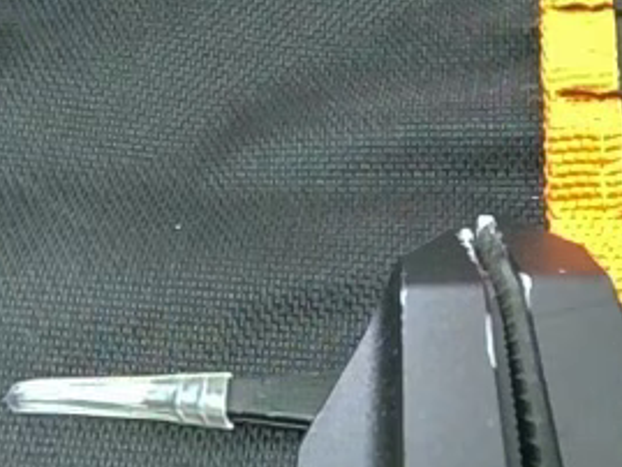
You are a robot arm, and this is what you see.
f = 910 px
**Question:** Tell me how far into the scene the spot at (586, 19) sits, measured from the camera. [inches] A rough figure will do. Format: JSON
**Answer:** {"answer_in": 5}

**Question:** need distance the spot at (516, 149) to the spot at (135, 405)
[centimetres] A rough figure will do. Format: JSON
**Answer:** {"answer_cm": 6}

